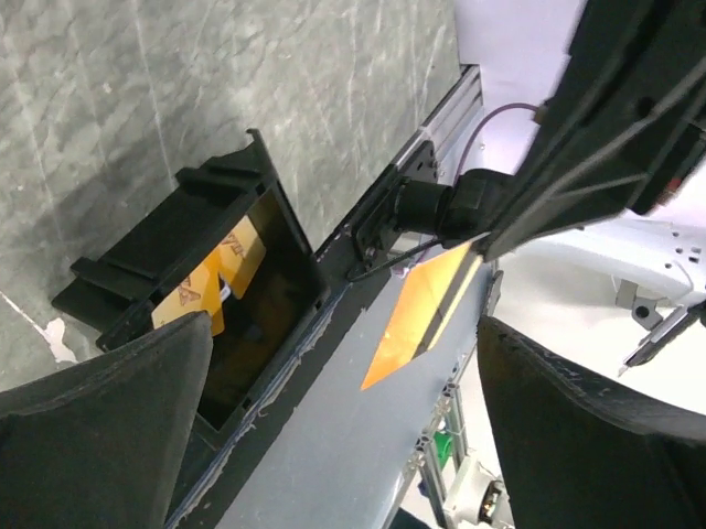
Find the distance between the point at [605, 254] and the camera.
Roughly 47.5 cm.
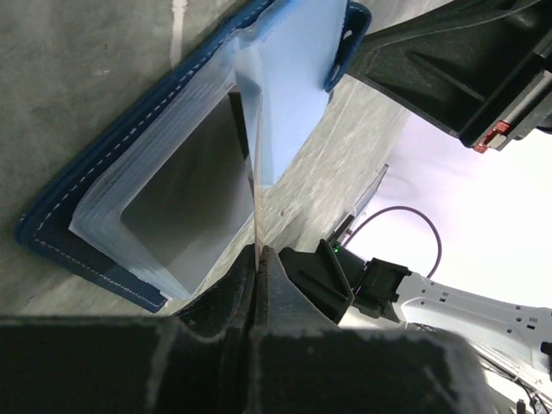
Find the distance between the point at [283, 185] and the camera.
Roughly 25.1 cm.
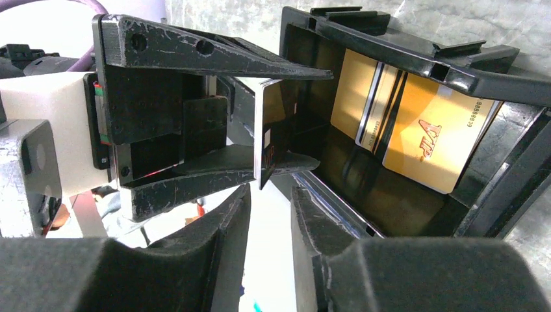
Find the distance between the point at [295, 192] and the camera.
Roughly 12.8 cm.
